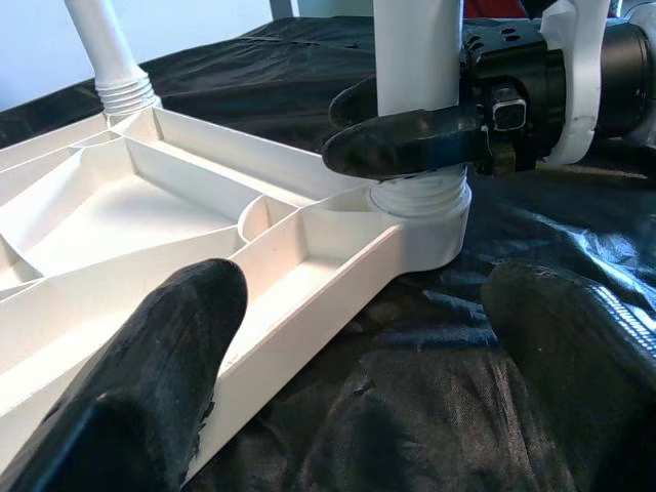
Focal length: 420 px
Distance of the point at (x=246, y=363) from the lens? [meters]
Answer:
I'd estimate 0.136 meters.
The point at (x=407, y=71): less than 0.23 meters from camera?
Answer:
yes
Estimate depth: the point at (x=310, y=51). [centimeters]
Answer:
The camera is 56.3 centimeters from the point at (x=310, y=51).
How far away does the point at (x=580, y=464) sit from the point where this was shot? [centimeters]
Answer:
6.8 centimeters, roughly.
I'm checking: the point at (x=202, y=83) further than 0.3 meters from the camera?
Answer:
yes
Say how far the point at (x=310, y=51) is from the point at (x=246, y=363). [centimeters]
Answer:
Estimated: 52.2 centimeters.
